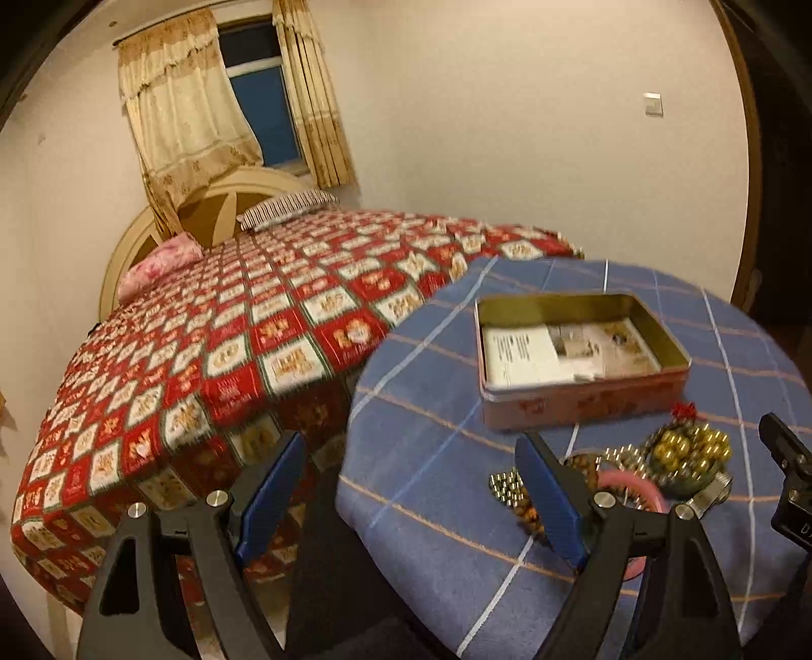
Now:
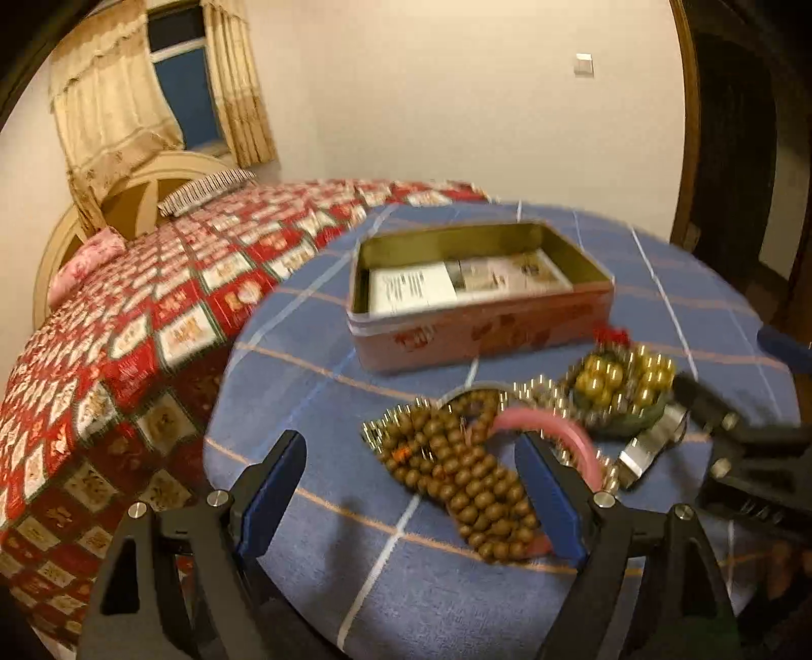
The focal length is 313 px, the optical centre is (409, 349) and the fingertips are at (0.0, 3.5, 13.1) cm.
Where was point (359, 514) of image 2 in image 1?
[488, 547]
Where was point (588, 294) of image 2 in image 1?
[671, 374]
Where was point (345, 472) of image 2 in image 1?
[474, 513]
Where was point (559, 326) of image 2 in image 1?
[644, 399]
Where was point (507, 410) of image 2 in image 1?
[600, 471]
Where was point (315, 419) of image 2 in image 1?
[447, 467]
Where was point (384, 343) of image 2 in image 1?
[509, 408]
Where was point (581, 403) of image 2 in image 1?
[656, 467]
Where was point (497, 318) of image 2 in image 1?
[599, 393]
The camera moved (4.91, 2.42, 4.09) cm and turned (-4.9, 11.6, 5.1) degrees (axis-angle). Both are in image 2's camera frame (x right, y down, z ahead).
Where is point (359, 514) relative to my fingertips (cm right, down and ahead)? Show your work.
In image 1: (488, 547)
Lens distortion: too large to triangulate
Depth ≈ 13.5 cm
Right of the camera ≈ -2.4 cm
Down from the camera ≈ 8.0 cm
Offset = (right, down, depth) - fingertips = (-2.4, 8.0, 13.5) - (0.0, 3.5, 13.1) = (-2.4, 4.5, 0.4) cm
If I closed now, would that point be between the fingertips? no
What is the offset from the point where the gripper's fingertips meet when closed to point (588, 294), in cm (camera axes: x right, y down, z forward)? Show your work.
In image 1: (671, 374)
Lens distortion: too large to triangulate
Depth ≈ 19.4 cm
Right of the camera ≈ 12.8 cm
Down from the camera ≈ -4.0 cm
Offset = (right, down, depth) - fingertips = (12.8, -4.0, 19.4) - (0.0, 3.5, 13.1) = (12.8, -7.5, 6.3) cm
If I closed now, would that point be between the fingertips? no
